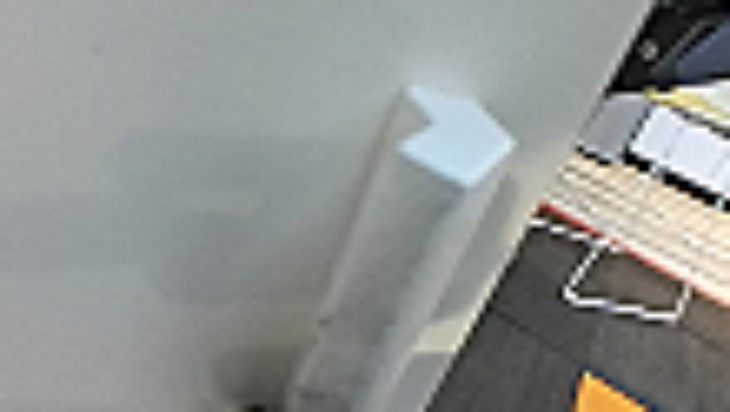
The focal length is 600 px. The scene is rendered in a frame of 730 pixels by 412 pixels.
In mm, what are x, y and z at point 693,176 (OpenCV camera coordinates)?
(2063, -190, 3785)

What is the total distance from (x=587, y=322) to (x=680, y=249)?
1.190 m

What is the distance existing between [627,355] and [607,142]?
1.900 meters

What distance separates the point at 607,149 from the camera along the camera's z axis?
3667 millimetres

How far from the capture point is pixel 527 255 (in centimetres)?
236.2

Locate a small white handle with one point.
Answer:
[441, 196]

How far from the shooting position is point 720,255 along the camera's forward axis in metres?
3.119

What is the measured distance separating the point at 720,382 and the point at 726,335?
0.398m

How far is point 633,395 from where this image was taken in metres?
1.894

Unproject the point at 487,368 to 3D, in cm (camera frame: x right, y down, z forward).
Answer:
(35.3, 47.0, 174.5)

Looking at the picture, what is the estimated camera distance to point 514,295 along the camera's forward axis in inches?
83.20

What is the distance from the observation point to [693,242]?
10.330 ft

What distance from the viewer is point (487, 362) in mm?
1767

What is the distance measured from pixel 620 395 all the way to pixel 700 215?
2.089 m

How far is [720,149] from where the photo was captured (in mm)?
3694
